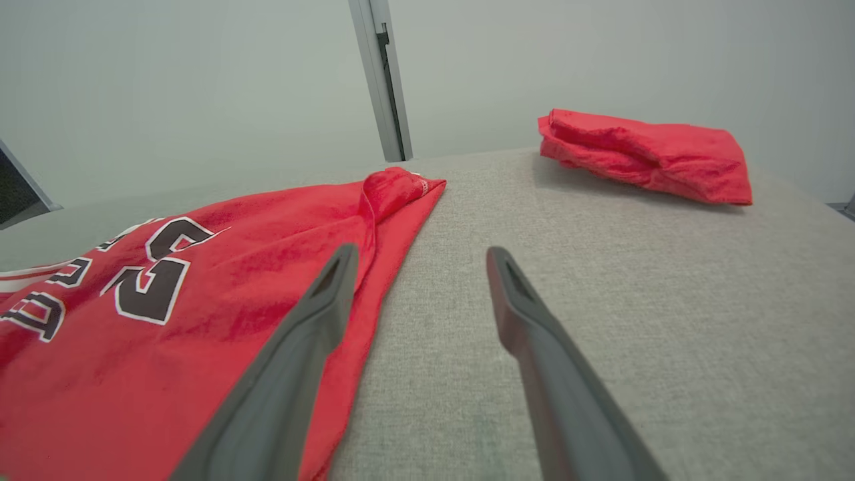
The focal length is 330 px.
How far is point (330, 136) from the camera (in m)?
0.68
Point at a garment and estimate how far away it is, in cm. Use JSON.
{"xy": [137, 328], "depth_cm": 19.5}
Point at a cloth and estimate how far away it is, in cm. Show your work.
Location: (681, 159)
Edge pixels: (543, 140), (746, 171)
Apparent size = √((746 - 543)² + (171 - 140)²) = 205 px
Actual size ≈ 15.0 cm
Distance from the camera = focal length × actual size / apparent size = 330 × 15.0 / 205 = 24.1 cm
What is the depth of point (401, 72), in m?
0.60
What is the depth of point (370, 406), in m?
0.16
